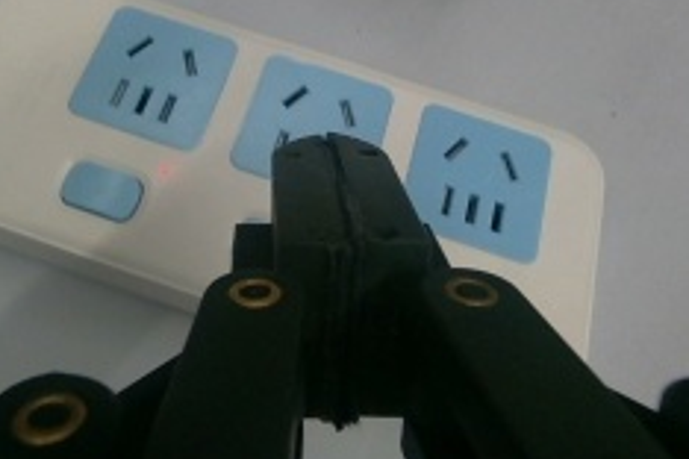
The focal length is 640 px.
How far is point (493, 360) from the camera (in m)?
0.061
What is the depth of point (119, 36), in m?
0.165
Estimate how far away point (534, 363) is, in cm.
6.0
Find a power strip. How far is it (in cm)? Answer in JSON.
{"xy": [110, 110], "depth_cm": 15.6}
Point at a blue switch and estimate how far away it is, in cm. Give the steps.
Position in the image: (101, 189)
Edge pixels: (65, 178), (137, 202)
Span in the image = √((137 - 65)² + (202 - 178)²) = 76 px
Actual span ≈ 1.8 cm
Depth = focal length · actual span / span in the image = 640 · 1.8 / 76 = 15.2 cm
